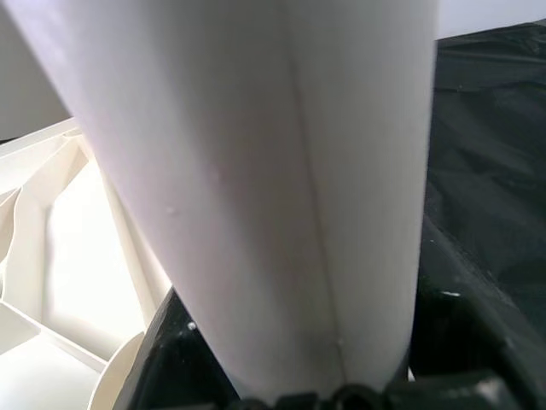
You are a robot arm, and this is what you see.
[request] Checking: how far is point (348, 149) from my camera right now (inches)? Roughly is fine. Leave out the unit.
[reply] 2
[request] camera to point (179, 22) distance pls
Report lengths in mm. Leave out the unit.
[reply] 41
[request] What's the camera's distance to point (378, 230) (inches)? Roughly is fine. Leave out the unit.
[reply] 2
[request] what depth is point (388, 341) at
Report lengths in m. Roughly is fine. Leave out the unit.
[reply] 0.06
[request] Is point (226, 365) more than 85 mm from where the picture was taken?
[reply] nope
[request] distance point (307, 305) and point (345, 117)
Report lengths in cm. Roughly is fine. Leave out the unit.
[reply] 3
